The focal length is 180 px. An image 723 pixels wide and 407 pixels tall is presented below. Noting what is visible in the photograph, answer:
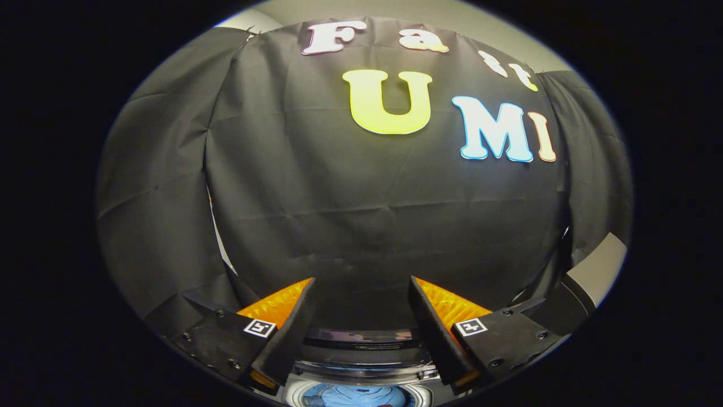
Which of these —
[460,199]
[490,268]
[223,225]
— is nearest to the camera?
[223,225]

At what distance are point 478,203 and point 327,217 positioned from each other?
549mm

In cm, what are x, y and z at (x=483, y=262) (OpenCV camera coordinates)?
(51.6, 26.1, 67.4)

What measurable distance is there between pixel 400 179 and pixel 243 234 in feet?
1.800

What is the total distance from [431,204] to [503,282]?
68.1cm

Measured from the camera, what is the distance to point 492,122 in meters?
0.515

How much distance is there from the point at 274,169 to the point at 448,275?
2.613ft

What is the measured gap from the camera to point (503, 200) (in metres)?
0.596

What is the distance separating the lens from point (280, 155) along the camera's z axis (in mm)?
491

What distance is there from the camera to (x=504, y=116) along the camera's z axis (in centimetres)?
49.4

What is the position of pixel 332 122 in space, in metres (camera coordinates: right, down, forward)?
(-0.109, -0.319, 0.515)

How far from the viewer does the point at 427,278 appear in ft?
2.257

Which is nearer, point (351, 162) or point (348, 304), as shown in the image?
point (351, 162)

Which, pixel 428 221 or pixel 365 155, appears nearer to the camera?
pixel 365 155

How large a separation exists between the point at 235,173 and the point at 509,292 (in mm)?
1418

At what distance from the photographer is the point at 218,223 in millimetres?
443

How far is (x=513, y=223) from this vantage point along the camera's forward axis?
61.2cm

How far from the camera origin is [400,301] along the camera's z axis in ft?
2.292

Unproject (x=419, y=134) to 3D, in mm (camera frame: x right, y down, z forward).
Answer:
(180, -296, 559)

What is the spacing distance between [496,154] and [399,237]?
53.0cm

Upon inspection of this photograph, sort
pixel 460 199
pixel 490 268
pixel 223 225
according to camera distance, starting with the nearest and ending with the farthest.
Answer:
1. pixel 223 225
2. pixel 460 199
3. pixel 490 268

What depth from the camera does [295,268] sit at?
57.4cm

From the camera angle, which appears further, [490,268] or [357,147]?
[490,268]
